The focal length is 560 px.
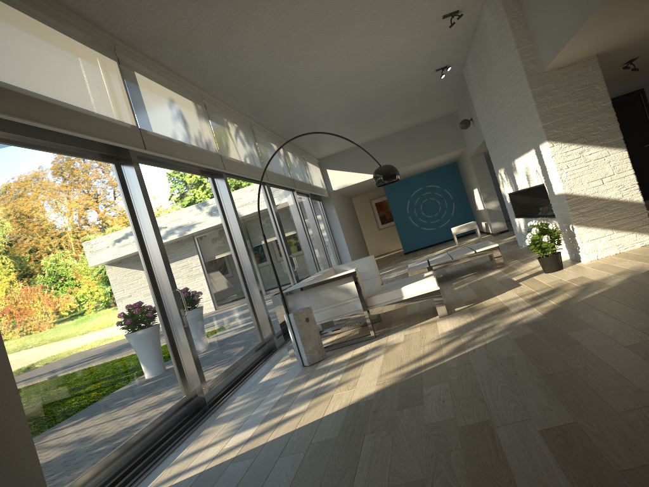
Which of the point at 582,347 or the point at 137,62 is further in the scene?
the point at 137,62

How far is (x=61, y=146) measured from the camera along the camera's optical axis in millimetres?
3763

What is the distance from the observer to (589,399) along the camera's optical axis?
2.33m

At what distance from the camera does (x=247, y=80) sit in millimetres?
6532

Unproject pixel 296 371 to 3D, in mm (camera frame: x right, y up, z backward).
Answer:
(-234, -1148, -4760)

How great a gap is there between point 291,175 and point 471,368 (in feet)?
23.4

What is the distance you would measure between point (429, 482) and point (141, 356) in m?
2.53

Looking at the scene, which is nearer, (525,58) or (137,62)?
(137,62)

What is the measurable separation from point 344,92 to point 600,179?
13.2 ft

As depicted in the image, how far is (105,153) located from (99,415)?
195 cm

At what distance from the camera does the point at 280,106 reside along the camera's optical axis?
806 cm

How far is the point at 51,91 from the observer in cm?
341

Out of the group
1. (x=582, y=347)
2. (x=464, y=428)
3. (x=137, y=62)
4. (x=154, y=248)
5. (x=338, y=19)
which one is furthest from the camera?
(x=338, y=19)

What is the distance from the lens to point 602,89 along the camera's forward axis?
18.3ft

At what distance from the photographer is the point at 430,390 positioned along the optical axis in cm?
311

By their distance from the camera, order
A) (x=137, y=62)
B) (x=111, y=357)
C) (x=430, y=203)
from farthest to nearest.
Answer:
(x=430, y=203) → (x=137, y=62) → (x=111, y=357)

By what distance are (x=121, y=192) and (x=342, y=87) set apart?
4511 mm

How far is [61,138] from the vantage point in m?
3.74

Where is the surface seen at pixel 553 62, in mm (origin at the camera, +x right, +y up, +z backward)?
(2165, 1641, -5310)

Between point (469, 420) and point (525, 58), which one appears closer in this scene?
point (469, 420)

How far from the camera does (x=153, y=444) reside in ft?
12.1

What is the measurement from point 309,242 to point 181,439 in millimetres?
6367

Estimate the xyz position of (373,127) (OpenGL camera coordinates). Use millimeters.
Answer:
(1036, 2301, -11859)
